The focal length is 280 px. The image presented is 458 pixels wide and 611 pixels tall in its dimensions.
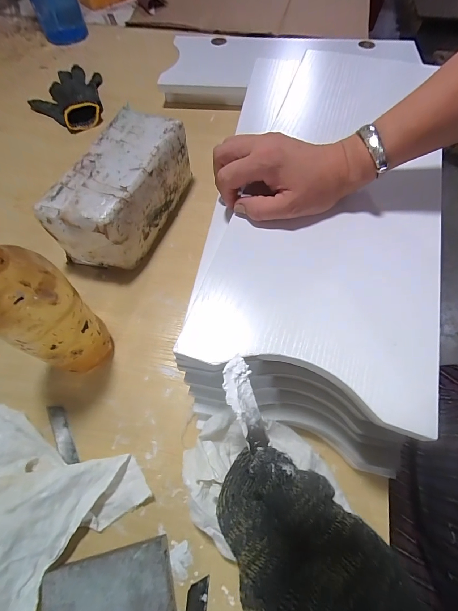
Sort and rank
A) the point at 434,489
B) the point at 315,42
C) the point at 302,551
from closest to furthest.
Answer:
the point at 302,551
the point at 434,489
the point at 315,42

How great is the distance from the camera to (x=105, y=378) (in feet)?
1.081

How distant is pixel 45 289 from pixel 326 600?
259mm

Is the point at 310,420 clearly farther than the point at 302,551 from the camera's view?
Yes

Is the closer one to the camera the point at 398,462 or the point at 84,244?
the point at 398,462

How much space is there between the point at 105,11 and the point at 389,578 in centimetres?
129.6

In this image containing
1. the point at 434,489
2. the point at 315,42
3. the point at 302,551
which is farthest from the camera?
the point at 315,42

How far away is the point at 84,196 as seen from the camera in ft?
1.070

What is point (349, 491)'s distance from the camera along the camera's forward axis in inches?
10.97

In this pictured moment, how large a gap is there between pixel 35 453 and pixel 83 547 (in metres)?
0.098

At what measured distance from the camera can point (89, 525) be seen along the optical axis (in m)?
0.264

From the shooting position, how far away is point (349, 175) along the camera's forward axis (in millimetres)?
250

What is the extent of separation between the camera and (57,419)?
1.019ft

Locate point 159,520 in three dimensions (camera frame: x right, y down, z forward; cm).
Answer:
(-6.6, 20.4, 26.9)

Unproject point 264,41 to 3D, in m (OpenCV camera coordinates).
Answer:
(0.082, -0.602, 0.649)

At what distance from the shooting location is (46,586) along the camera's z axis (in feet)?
0.759

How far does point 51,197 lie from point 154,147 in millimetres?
139

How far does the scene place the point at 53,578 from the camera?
0.233m

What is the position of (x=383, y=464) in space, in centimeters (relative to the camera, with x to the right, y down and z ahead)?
(14.0, 14.4, 25.8)

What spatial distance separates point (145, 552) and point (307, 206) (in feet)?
1.078

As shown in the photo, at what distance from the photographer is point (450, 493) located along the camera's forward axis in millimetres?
275

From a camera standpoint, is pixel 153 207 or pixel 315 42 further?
pixel 315 42

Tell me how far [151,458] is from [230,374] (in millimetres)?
162
